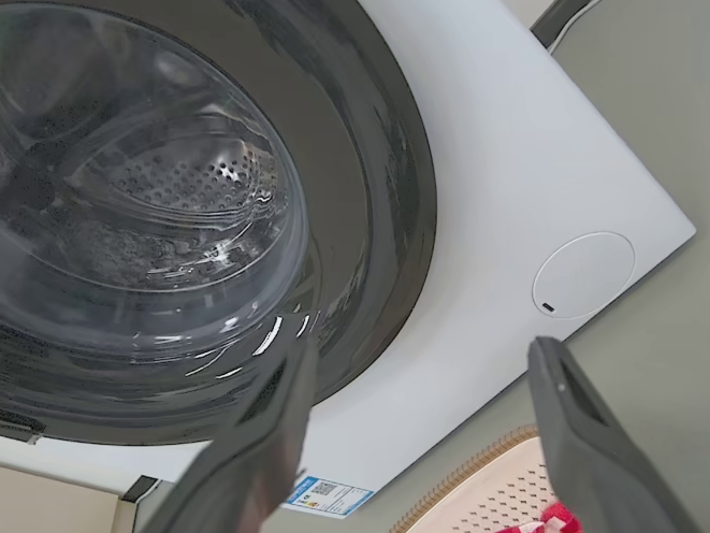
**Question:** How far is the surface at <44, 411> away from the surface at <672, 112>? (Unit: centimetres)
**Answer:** 71.8 centimetres

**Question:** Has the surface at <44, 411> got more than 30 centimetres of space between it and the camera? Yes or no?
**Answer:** Yes

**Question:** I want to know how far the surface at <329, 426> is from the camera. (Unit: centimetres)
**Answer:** 58.3 centimetres

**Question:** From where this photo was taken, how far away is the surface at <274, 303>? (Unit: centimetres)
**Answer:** 47.4 centimetres

